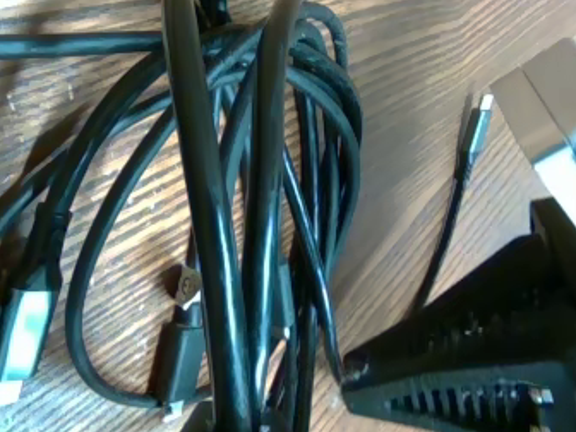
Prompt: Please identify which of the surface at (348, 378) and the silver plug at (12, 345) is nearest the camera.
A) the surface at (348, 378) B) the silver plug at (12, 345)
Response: B) the silver plug at (12, 345)

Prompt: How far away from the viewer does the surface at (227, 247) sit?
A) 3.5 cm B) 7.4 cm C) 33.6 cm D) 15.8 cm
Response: B) 7.4 cm

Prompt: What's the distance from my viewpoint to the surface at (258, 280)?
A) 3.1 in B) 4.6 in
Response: A) 3.1 in

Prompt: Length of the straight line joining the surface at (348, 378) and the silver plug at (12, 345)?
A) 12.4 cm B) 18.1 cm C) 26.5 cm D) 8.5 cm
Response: A) 12.4 cm

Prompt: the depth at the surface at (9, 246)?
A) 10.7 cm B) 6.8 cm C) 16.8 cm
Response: A) 10.7 cm

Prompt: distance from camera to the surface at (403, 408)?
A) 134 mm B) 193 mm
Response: B) 193 mm

